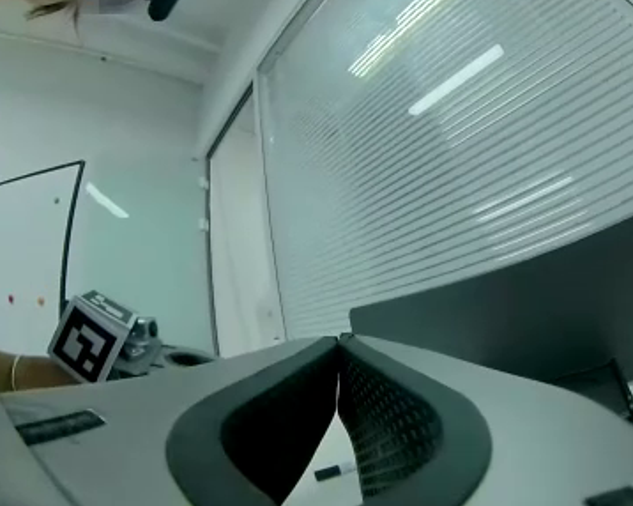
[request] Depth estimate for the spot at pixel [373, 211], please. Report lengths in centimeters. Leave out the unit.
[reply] 66.3
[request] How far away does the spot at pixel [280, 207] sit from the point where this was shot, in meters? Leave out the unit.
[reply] 1.019
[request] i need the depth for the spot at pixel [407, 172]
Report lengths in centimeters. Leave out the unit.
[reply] 58.0
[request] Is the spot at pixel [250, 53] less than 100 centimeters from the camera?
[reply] No.
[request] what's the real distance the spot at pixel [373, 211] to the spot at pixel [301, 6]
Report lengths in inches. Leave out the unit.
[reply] 42.7
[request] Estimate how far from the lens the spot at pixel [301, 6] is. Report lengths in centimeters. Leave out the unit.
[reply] 92.1
